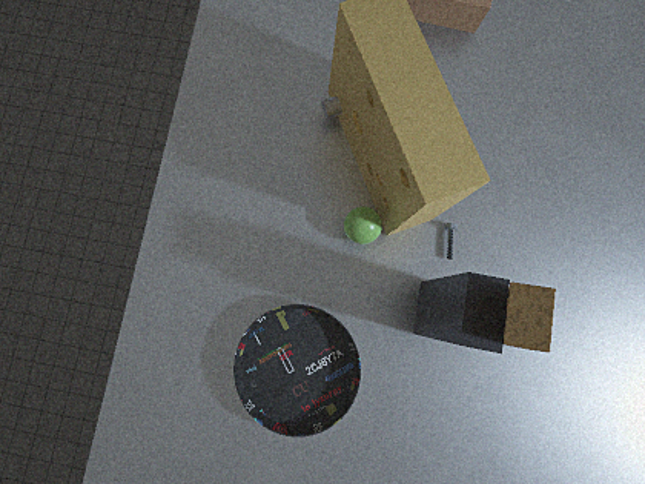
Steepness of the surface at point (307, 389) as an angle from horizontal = 0°
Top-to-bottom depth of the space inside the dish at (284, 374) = 2.1 centimeters
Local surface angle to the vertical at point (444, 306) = 0°
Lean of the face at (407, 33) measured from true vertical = 90°
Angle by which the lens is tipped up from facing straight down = 8°
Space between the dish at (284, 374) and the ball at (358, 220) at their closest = 7.8 centimeters
